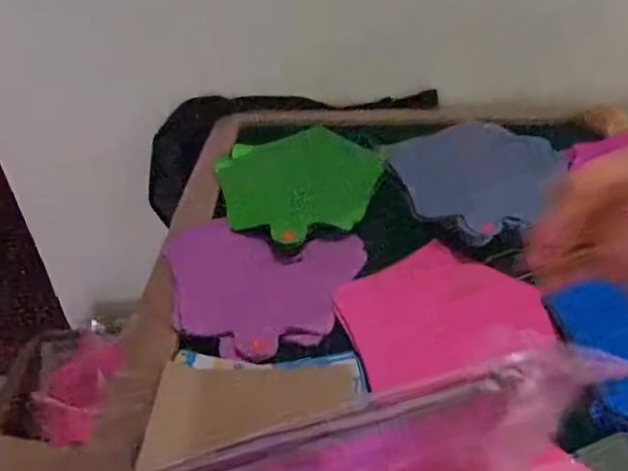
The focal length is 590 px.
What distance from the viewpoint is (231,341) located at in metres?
0.614

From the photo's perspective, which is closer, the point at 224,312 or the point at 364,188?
the point at 224,312

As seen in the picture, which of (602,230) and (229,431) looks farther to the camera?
(229,431)

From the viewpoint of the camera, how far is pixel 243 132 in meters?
1.001

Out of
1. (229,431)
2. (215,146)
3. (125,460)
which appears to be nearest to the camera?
(125,460)

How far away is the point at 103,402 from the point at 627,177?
0.455 metres

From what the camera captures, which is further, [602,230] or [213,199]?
[213,199]

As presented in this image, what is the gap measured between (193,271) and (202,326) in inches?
3.44

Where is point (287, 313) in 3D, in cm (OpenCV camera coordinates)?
(-2.9, 8.6, 64.5)

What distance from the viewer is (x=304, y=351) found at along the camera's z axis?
24.03 inches

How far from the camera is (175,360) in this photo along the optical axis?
588 millimetres

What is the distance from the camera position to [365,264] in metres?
0.705

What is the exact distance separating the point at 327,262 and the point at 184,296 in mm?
172

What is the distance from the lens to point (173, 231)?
0.770 m

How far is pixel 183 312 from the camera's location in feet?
2.094

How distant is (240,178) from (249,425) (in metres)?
0.412

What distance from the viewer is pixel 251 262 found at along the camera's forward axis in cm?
70.0

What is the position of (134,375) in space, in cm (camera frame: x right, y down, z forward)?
(-17.2, 13.4, 56.1)

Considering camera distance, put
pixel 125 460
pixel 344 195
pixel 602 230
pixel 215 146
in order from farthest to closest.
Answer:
pixel 215 146, pixel 344 195, pixel 125 460, pixel 602 230

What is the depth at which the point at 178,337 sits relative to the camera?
0.613 m

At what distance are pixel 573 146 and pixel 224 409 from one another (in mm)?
738

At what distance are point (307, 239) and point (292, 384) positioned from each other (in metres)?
0.217

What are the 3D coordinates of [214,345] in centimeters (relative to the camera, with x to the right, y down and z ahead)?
(-10.4, 11.4, 61.0)
